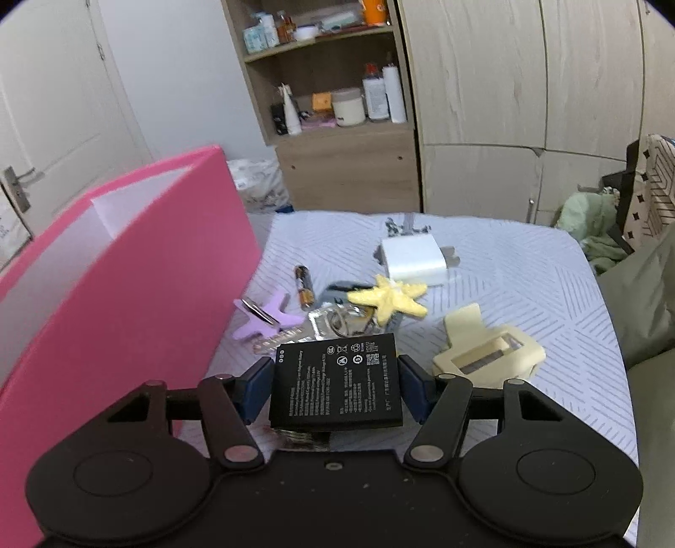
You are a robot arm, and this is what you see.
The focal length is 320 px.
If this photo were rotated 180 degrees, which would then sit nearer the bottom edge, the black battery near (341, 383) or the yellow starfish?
The yellow starfish.
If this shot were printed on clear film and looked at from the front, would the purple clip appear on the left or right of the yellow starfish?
Left.
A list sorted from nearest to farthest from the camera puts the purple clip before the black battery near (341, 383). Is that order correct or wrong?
Wrong.
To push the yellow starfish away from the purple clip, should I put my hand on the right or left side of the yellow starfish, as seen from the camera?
Left.
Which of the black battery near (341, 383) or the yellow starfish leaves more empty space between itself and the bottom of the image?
The yellow starfish.
